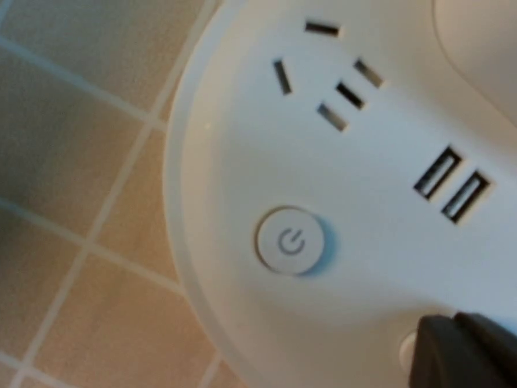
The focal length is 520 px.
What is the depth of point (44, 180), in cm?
14.2
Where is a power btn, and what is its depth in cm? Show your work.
Pixel: (290, 240)
Endpoints: (275, 272), (305, 211)
Span in pixels = √((305 − 275)² + (272 − 211)²) = 68 px
Real span ≈ 1.5 cm
Distance from the camera = focal length × real span ÷ span in pixels = 520 × 1.5 ÷ 68 = 11.5 cm
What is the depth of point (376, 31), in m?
0.114
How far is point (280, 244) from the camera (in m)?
0.115
